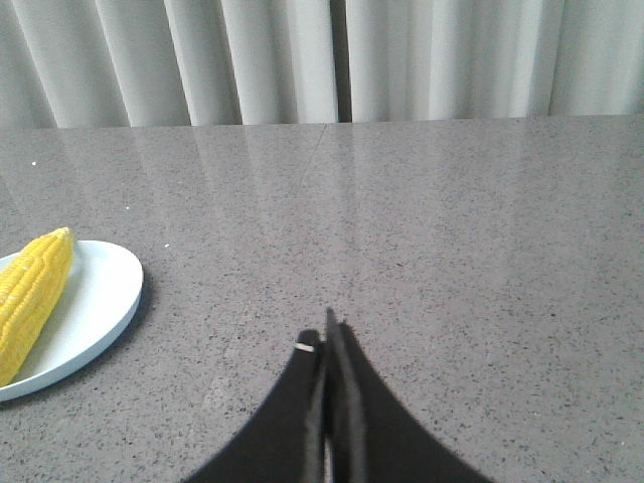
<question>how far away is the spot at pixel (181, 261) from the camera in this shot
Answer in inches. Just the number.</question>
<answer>18.6</answer>
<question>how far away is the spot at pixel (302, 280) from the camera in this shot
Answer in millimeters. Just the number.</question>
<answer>430</answer>
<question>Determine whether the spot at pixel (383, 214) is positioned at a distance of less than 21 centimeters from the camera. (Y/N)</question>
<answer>N</answer>
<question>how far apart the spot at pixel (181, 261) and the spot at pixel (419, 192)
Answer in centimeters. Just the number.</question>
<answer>26.0</answer>
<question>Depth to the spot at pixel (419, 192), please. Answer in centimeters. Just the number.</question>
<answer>54.3</answer>
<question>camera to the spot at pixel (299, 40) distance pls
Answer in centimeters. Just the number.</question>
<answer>70.9</answer>
